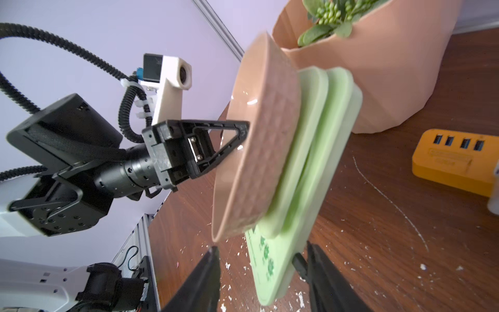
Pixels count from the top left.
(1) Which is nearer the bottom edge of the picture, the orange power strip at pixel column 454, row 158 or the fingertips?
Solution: the fingertips
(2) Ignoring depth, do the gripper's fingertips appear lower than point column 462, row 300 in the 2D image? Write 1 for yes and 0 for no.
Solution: 0
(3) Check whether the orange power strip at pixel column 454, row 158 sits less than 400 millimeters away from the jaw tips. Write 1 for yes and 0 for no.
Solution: 1
